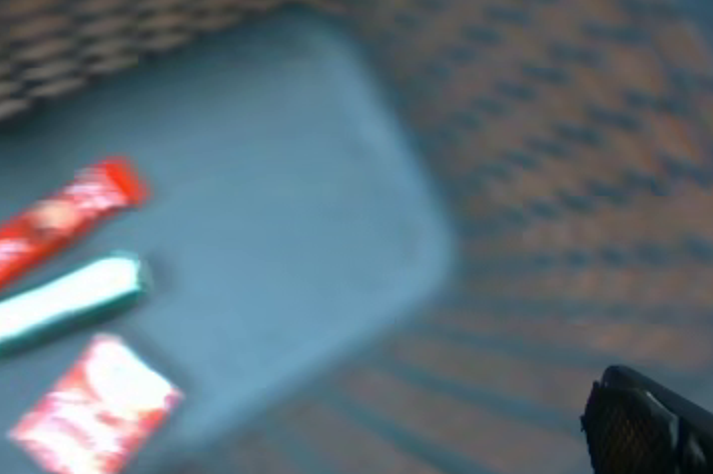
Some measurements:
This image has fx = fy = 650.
Which of the green packet located at column 77, row 301 or the red packet located at column 109, row 405 leaves more empty space between itself and the top of the image?
The red packet
Where would you grab the red packet located at column 109, row 405, its right or left side, to pull it out toward the nearest side edge of the image?
Left
Seen from the wrist camera, if the arm fetches the green packet located at column 77, row 301 and brings it back to the gripper's starting point, is the trip out a move to the left?
Yes
